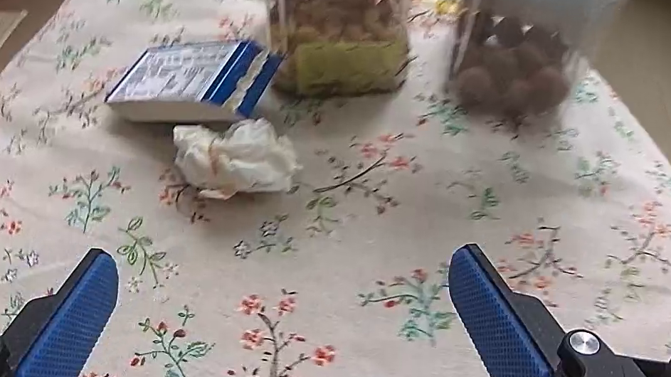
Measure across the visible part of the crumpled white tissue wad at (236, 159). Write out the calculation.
True size ≈ 3.6 cm
Edges: (233, 125), (239, 193)
Size in the image = √((239 - 233)² + (193 - 125)²) = 68 px
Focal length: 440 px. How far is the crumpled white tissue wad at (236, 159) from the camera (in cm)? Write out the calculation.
Depth = focal length × true size / size in the image = 440 × 3.6 / 68 = 23.3 cm
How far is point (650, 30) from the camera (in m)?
0.736
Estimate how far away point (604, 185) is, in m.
0.232
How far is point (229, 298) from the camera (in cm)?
20.9
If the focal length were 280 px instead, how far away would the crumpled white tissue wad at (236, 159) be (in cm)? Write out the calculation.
Depth = focal length × true size / size in the image = 280 × 3.6 / 68 = 14.8 cm
